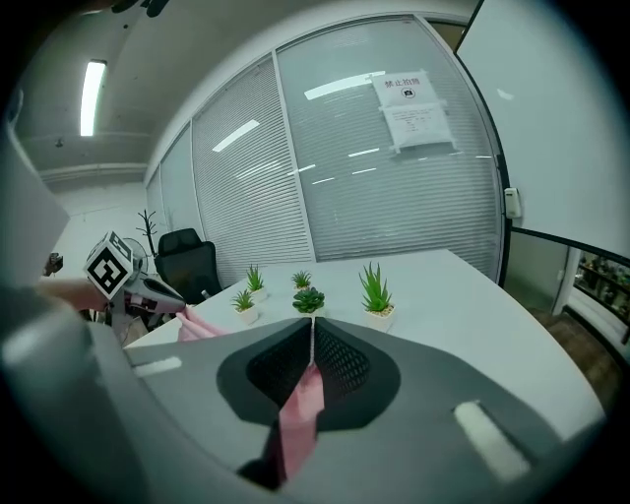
**State how much farther from the camera the point at <230, 142> is than the point at <346, 142>.**
243 millimetres

**State how much farther from the camera the point at <287, 232> is than the point at <401, 280>.**
490 millimetres

**State how much farther from the camera the point at <203, 295> is than the point at <263, 164>.**
151 millimetres

**Distance of the point at <319, 160> from the lens?**
743 millimetres

